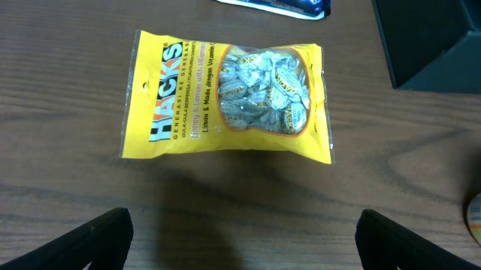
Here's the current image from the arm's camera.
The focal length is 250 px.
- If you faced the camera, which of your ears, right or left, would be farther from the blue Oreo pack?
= right
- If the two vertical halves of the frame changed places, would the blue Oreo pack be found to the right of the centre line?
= no
